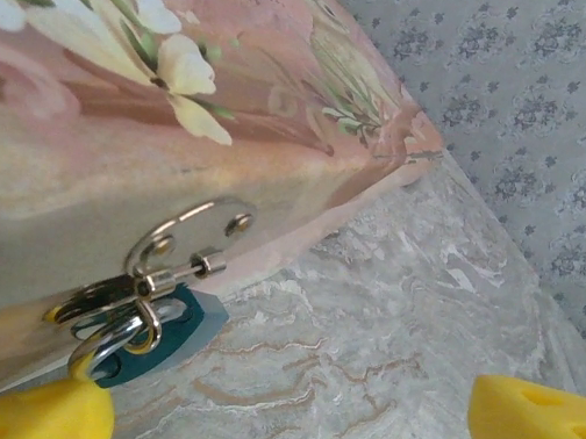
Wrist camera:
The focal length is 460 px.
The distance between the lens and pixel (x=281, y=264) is 20.1 cm.
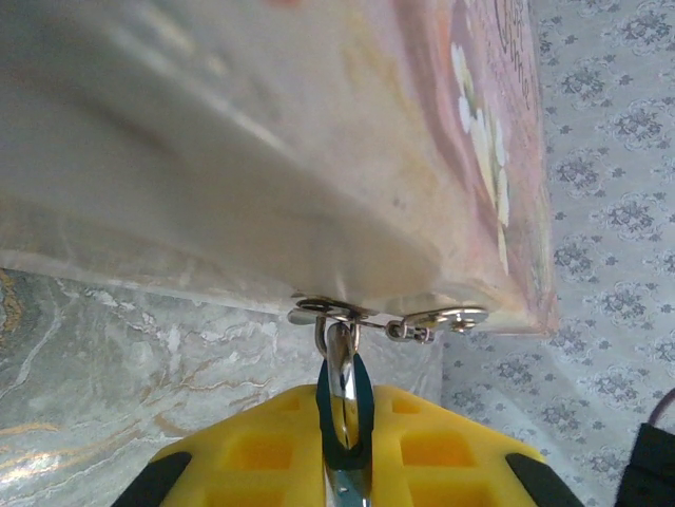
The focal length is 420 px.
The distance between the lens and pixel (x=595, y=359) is 56.8 cm.
